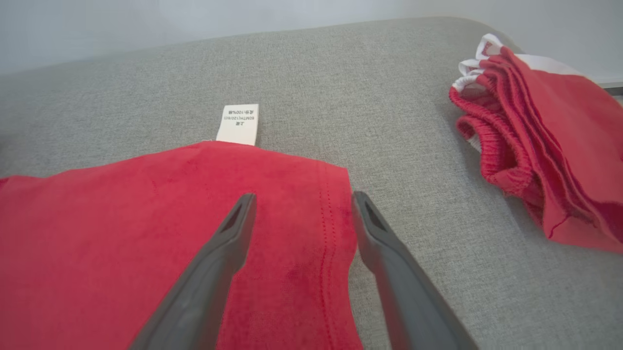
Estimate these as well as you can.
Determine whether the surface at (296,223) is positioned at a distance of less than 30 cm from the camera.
Yep
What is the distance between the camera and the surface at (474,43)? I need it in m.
Maybe 0.262 m.
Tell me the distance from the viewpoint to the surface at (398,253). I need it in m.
I'd estimate 0.075 m.
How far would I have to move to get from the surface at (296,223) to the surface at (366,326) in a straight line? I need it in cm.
6.6 cm
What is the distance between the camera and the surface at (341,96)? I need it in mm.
It's 207 mm away.
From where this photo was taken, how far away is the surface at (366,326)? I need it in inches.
It's about 5.0 in away.
